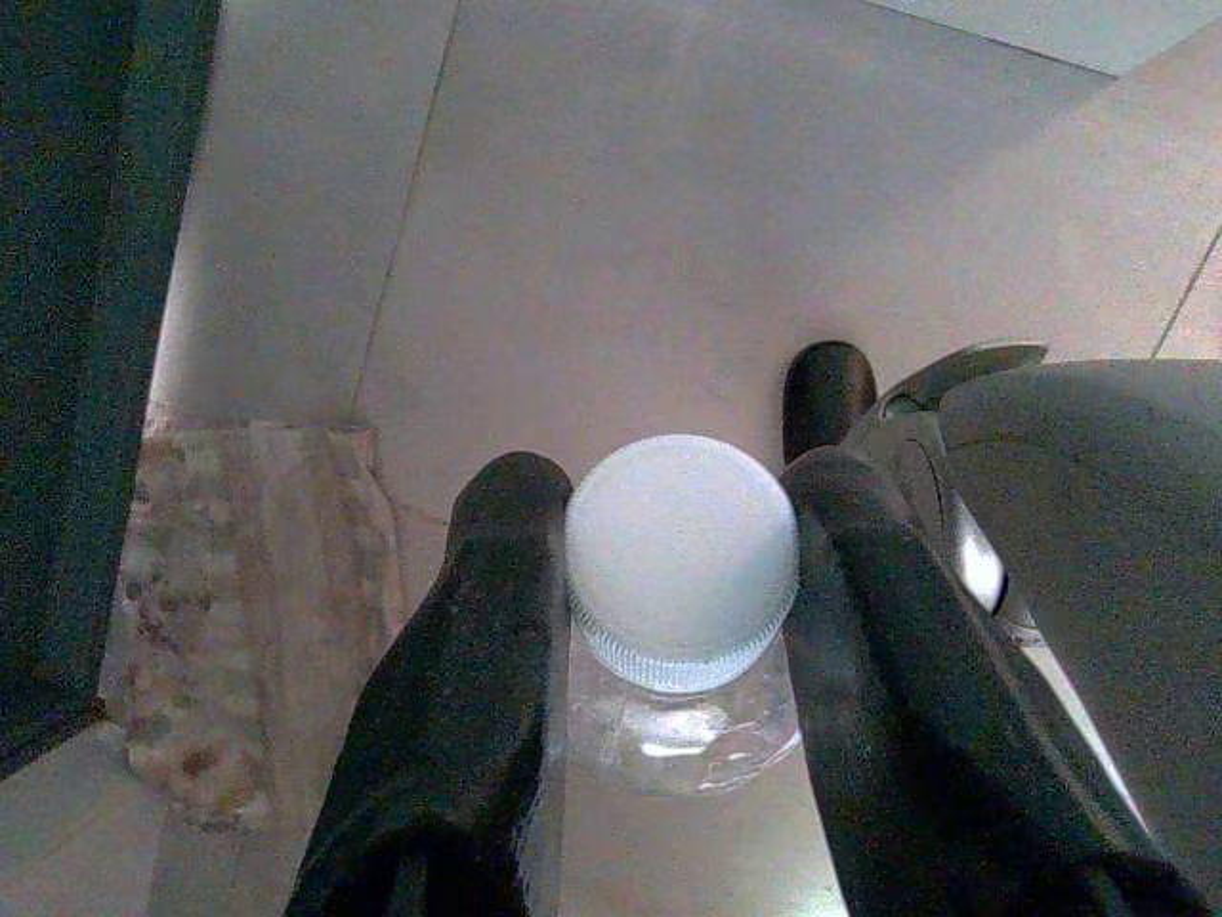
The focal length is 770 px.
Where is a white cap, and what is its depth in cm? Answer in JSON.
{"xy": [680, 526], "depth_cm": 8.7}
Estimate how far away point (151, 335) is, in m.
0.641
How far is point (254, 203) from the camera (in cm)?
63.2
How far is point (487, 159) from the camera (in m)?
0.594
